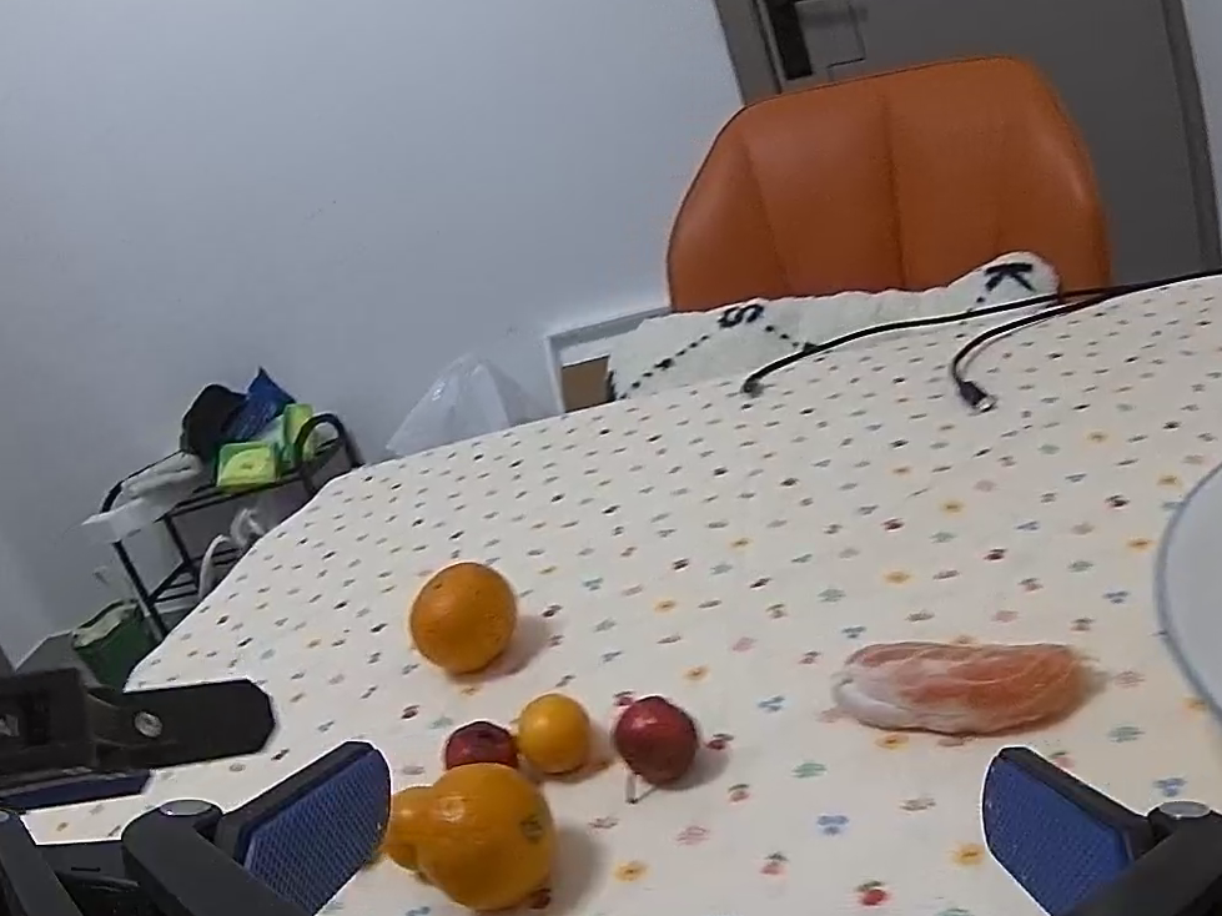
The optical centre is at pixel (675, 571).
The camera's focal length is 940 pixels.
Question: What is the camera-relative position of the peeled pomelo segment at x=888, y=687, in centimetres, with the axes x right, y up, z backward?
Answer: [5.7, -4.5, -25.5]

